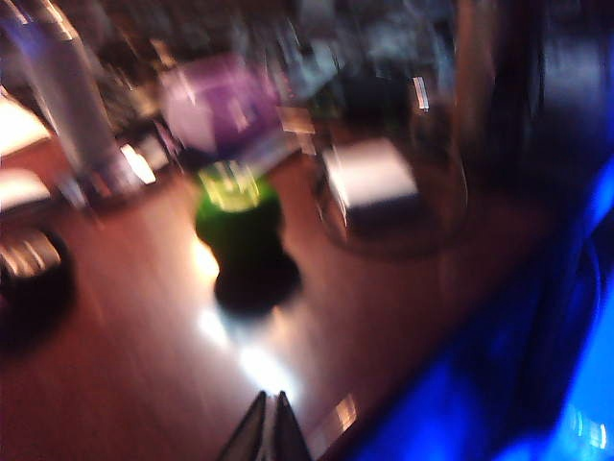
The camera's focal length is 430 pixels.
lateral correction for the cap near 33,265: left
fingertip plane to the apple near 241,225 (millimetres): 247
tool tip to the cap near 33,265 along axis (millimetres): 235
the apple near 241,225 left-right relation to gripper: left
